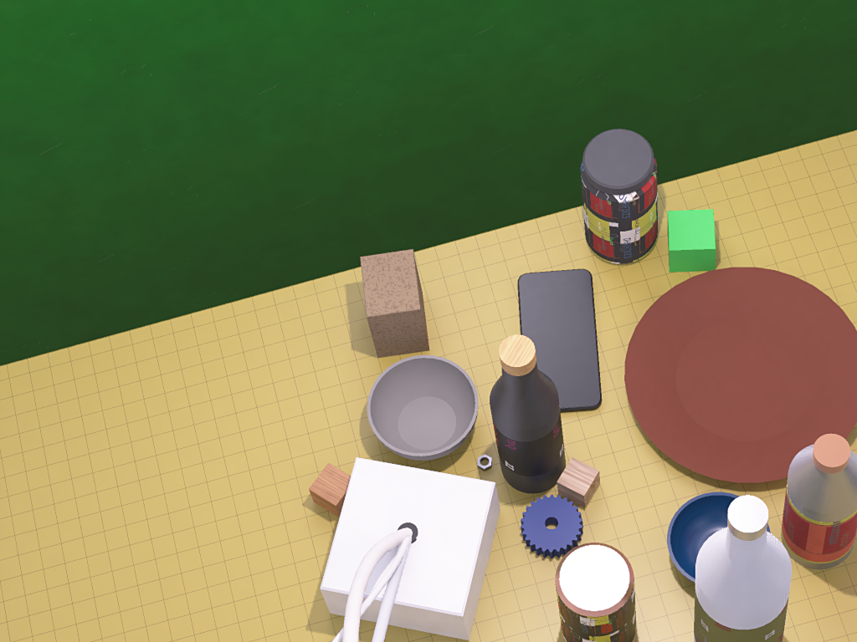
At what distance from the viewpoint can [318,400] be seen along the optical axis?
198.9 cm

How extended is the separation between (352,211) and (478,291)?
0.471 metres

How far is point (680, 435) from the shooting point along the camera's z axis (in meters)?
1.921

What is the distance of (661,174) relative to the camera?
8.431 ft

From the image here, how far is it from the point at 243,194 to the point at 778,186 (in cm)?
64.2

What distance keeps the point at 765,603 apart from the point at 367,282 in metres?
0.507

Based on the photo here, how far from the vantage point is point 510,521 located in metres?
1.912

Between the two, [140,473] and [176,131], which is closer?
[140,473]

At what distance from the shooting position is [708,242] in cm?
197.6

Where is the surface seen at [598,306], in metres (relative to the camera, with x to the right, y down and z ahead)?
(0.163, -0.014, 2.005)

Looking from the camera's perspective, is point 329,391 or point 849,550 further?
point 329,391

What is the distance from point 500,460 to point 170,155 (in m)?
0.590

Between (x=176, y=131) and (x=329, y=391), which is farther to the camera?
(x=176, y=131)

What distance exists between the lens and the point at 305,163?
7.723 feet

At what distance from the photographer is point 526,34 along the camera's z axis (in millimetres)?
2249

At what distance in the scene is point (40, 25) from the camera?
2.034 m

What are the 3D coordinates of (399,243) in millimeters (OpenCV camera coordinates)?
(-35, -94, 2554)
